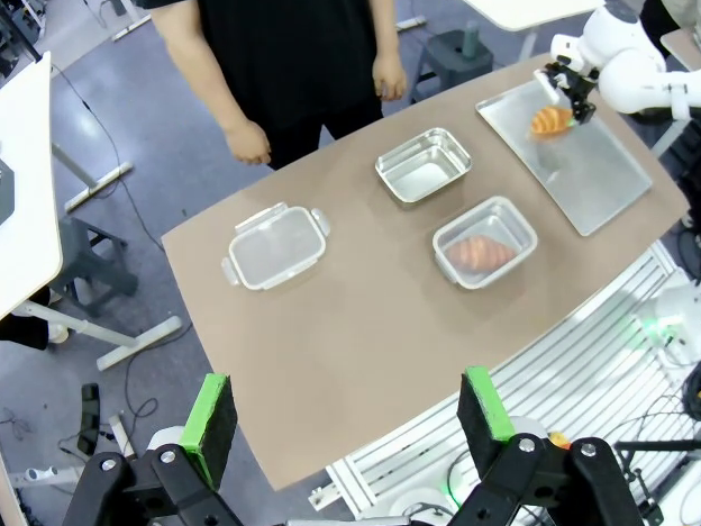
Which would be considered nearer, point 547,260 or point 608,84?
point 608,84

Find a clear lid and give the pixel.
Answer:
(275, 246)

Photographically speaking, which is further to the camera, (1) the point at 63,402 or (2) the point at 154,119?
(2) the point at 154,119

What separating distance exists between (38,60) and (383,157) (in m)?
1.638

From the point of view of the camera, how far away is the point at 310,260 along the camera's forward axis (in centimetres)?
80.0

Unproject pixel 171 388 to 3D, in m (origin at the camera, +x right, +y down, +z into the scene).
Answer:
(-0.801, 0.558, 1.645)

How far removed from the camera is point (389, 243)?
81.9 cm

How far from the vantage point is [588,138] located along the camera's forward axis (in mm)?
880

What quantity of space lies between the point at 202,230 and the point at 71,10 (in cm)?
405.0

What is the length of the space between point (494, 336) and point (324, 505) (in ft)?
3.397

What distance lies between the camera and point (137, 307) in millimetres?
1773

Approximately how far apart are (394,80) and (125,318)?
64.32 inches

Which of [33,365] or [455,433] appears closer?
[455,433]

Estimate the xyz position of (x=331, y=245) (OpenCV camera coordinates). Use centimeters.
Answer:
(-3.7, -3.5, 82.5)

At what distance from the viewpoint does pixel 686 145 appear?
182.0cm

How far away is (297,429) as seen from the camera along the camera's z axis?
707 mm

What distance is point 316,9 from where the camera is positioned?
67.0 centimetres

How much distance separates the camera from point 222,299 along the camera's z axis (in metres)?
0.801
